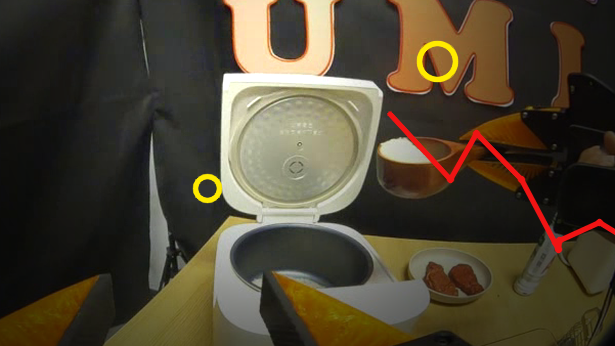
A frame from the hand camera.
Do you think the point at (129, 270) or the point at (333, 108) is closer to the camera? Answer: point at (333, 108)
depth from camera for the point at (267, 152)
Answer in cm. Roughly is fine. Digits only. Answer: 50
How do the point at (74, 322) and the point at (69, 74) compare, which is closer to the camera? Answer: point at (74, 322)
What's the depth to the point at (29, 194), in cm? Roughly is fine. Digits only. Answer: 51
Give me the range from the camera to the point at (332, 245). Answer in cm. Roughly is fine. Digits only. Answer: 54
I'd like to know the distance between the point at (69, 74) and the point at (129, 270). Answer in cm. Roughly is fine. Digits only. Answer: 77
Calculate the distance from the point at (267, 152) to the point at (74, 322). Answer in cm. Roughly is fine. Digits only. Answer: 44
